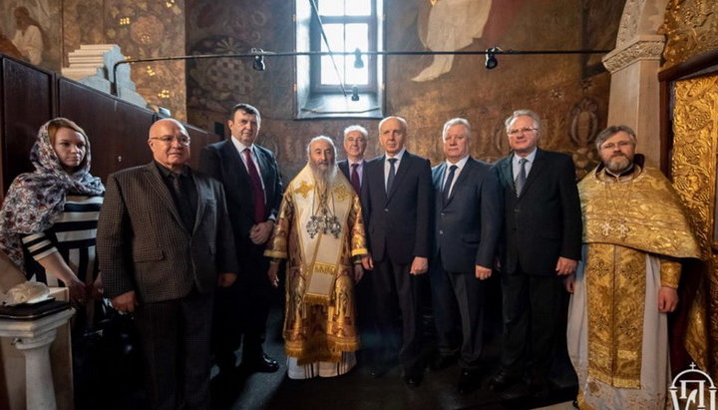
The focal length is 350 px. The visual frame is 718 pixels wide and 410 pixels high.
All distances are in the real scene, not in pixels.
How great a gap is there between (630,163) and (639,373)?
4.82 ft

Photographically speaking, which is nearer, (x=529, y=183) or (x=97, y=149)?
(x=529, y=183)

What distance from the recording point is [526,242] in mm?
2562

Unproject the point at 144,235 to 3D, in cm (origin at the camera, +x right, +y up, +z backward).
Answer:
(-123, -18, -203)

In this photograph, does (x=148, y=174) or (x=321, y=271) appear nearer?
(x=148, y=174)

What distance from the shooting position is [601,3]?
4008 mm

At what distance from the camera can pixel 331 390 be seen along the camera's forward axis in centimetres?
277

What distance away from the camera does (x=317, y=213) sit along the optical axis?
9.30ft

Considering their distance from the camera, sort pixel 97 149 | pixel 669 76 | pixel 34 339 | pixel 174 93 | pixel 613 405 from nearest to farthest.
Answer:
pixel 34 339
pixel 613 405
pixel 669 76
pixel 97 149
pixel 174 93

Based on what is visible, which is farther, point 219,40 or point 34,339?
point 219,40

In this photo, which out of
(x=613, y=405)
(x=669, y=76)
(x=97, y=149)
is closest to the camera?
(x=613, y=405)

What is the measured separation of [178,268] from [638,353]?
3.10 meters

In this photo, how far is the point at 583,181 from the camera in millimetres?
2789

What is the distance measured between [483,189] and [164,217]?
2.15 metres

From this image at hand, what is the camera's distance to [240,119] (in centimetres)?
289

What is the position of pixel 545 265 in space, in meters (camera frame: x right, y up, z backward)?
(1.35, -0.44, -2.55)

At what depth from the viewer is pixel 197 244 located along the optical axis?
215 centimetres

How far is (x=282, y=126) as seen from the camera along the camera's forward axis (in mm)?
7715

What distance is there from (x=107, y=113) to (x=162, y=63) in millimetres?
3422

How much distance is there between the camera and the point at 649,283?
247cm

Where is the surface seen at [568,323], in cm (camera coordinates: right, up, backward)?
(165, -93, -279)

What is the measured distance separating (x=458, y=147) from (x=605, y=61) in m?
2.22

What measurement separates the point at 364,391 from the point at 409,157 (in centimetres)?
188
